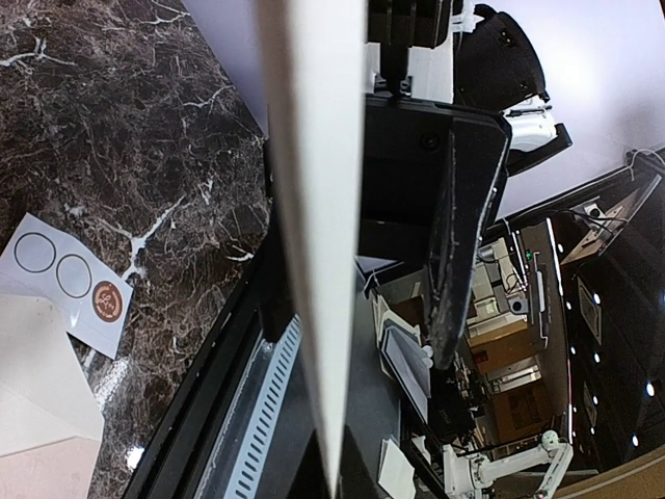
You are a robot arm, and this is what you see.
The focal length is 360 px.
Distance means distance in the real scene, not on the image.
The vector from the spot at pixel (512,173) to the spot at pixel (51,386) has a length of 545 millimetres.
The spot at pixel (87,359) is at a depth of 210 millimetres.
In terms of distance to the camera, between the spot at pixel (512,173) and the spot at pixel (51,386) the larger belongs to the spot at pixel (512,173).
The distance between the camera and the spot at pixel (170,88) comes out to 416 millimetres.
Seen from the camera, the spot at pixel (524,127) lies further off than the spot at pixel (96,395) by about 121 millimetres.
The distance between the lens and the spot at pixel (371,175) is 140 millimetres.
